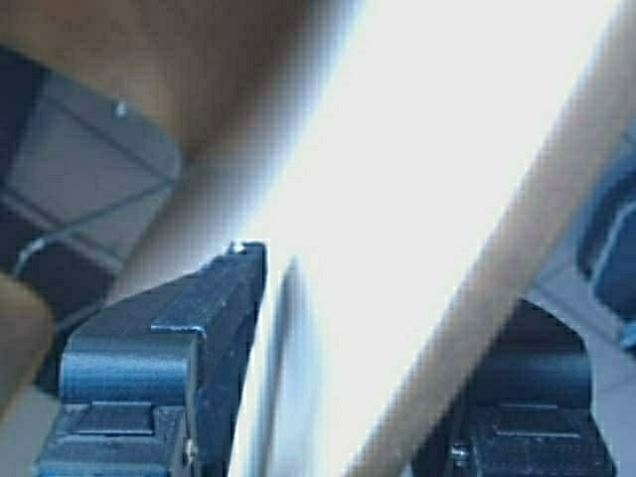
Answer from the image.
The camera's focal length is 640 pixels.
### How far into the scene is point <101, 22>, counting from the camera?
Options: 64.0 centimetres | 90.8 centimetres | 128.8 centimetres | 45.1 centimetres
45.1 centimetres

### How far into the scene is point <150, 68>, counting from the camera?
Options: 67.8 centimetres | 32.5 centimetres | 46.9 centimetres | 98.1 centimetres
46.9 centimetres

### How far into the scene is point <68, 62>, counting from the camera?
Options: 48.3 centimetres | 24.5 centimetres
48.3 centimetres

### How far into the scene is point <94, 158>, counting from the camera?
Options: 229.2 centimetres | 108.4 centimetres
108.4 centimetres

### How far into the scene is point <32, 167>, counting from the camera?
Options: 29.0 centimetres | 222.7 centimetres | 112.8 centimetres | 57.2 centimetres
112.8 centimetres

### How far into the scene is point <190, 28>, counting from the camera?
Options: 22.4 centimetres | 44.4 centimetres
44.4 centimetres

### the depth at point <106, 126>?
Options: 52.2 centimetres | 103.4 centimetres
103.4 centimetres

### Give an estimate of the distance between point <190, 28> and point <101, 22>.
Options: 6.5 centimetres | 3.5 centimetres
6.5 centimetres

